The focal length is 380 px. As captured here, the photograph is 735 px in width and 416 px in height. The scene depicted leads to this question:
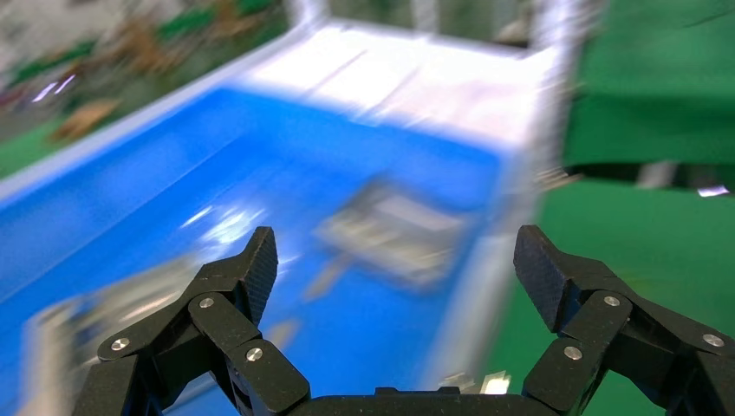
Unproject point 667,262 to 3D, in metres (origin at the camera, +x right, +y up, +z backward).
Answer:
(0.476, -0.079, -0.593)

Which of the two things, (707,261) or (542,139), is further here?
(707,261)

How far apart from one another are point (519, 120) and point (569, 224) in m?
0.310

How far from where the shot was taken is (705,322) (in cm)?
51.0

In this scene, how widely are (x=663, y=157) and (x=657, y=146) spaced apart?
0.142 ft

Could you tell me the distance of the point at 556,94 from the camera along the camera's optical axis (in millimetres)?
522

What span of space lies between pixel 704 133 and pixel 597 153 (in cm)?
26.2

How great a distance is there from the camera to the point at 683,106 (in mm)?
1046

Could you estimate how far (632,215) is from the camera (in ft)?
2.236

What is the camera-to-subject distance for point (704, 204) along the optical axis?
672mm

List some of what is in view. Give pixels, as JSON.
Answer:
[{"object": "plate", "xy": [390, 230]}]

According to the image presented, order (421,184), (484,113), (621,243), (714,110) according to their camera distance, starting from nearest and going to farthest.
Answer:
(421,184), (484,113), (621,243), (714,110)

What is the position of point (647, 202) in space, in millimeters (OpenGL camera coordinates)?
(524, 19, -701)

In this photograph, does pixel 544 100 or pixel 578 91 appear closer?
pixel 544 100

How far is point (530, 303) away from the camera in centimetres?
57.7

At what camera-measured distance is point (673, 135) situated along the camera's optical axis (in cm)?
109.7

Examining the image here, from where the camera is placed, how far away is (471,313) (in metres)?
0.285

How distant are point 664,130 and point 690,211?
0.574 m
